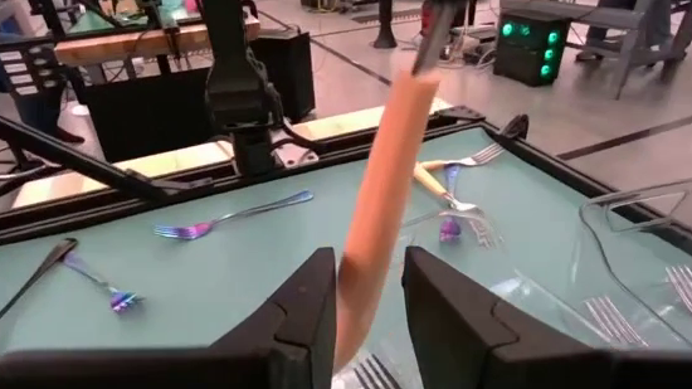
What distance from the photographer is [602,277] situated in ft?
1.326

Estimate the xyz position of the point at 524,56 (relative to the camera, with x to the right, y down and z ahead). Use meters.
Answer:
(1.358, -1.056, 3.249)

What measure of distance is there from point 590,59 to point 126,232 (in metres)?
4.155

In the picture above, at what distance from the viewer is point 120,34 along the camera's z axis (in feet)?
5.472

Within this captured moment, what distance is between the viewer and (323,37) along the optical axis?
4.807 metres

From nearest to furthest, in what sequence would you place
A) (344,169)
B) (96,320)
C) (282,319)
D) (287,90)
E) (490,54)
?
(282,319) → (96,320) → (344,169) → (287,90) → (490,54)

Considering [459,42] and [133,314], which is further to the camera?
[459,42]

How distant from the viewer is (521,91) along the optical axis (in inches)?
124.84

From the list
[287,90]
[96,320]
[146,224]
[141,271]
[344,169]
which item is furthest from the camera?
[287,90]

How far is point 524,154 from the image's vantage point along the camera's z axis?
0.604 meters

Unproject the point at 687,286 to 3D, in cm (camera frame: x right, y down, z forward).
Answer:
(31.4, 8.5, 39.0)

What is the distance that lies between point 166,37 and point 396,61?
2.606 metres

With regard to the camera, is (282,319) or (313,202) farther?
(313,202)

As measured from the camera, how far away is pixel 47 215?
1.699 feet

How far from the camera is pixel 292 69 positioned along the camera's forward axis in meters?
2.452

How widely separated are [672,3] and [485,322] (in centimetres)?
393.7

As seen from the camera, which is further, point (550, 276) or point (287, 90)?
point (287, 90)

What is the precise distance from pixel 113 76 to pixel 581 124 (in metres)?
2.627

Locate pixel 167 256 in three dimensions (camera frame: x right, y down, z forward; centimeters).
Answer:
(-20.0, 6.9, 45.8)

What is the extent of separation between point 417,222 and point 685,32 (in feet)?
12.146

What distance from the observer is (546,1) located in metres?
3.316

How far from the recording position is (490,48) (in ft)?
12.466

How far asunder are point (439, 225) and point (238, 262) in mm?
230
